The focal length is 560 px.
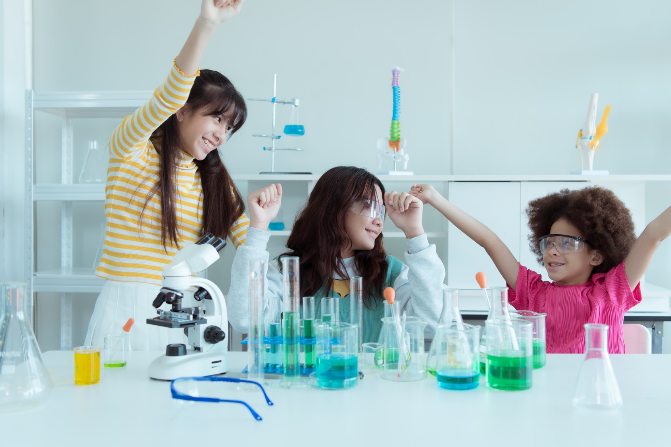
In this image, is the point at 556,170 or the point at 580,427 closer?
the point at 580,427

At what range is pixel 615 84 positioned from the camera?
3.00 metres

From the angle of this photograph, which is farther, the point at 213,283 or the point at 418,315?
the point at 418,315

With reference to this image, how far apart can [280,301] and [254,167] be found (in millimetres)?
1612

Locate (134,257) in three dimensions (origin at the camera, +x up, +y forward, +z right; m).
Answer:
(-0.11, 1.75, -0.62)

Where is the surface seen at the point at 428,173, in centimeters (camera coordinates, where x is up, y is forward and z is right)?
(28, 309, 52)

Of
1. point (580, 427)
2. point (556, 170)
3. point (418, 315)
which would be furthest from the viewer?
point (556, 170)

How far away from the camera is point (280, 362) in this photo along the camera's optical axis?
1.23 m

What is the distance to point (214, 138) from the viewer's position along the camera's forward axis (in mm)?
1767

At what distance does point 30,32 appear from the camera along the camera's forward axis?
10.5 ft

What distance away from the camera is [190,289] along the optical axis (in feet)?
5.33

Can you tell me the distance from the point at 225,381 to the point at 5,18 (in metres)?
2.68

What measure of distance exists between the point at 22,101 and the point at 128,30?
0.69 metres

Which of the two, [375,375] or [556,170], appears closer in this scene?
[375,375]

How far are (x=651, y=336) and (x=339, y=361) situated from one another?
6.40 ft

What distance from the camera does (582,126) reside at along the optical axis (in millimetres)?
3046

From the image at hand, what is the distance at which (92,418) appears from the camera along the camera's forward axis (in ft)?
3.37

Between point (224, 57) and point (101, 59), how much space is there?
708 millimetres

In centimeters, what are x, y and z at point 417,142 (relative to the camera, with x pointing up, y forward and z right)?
(45, 311, 46)

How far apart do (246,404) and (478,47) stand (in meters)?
2.61

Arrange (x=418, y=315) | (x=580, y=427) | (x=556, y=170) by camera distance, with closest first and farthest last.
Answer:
1. (x=580, y=427)
2. (x=418, y=315)
3. (x=556, y=170)

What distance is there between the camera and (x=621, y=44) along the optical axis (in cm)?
299

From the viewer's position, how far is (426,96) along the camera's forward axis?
310cm
